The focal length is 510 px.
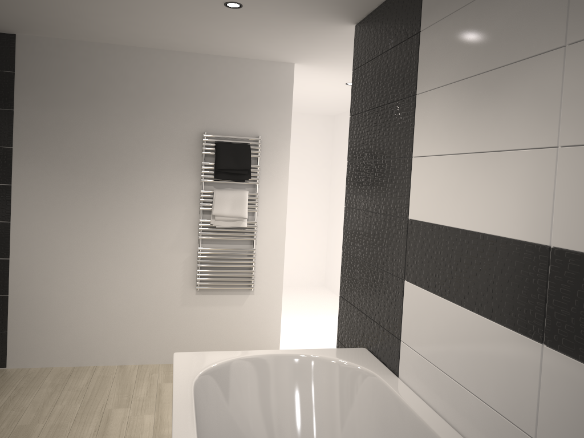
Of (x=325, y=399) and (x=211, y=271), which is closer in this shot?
(x=325, y=399)

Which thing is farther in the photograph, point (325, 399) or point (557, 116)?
point (325, 399)

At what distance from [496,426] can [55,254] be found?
3379 mm

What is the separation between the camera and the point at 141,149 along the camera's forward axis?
3.99 metres

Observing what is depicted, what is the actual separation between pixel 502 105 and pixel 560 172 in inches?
14.0

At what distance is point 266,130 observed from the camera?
4207mm

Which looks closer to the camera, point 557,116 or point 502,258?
point 557,116

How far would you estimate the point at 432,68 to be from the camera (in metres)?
2.14

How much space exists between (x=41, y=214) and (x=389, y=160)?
2.76 meters

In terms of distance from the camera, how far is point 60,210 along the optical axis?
3.89m

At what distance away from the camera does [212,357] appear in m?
2.45

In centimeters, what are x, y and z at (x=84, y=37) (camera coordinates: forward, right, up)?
(375, -154, 123)

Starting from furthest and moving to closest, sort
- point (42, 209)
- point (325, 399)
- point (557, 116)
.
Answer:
point (42, 209) → point (325, 399) → point (557, 116)

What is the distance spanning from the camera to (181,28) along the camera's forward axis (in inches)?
133

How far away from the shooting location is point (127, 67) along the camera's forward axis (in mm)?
3939

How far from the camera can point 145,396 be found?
11.5 feet

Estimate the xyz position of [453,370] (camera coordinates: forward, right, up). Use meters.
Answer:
(1.88, 0.60, -0.63)

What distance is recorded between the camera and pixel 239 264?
418cm

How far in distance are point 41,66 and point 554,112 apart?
143 inches

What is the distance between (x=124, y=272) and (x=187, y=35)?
6.20 ft

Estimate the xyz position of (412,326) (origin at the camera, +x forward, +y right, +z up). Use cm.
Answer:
(222, 53, -54)

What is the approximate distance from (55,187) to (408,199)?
2.81 meters

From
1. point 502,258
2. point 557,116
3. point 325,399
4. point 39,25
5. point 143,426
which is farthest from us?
point 39,25
